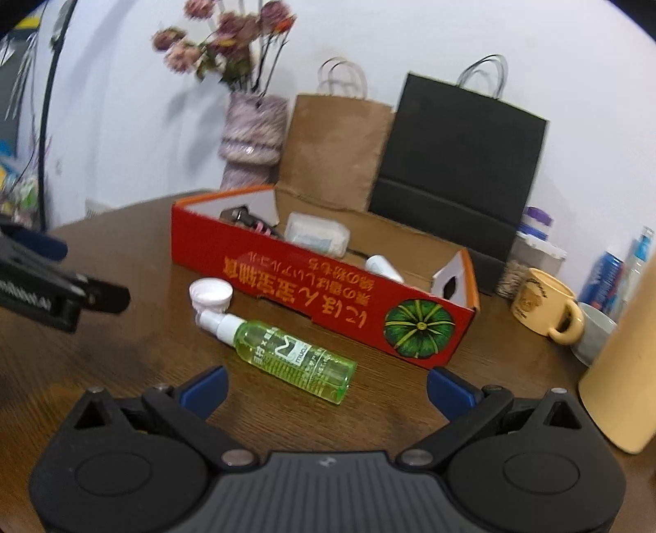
In this picture, how far from the camera is the spot at column 245, row 174? (Unit: inches) Digits only.
Answer:
22.8
Camera-to-spot at column 460, row 275 range? (Unit: inches) Digits only.
Answer:
13.8
Is it the spot at column 236, row 260 or the spot at column 140, row 239 that's farther from the camera?
Answer:
spot at column 140, row 239
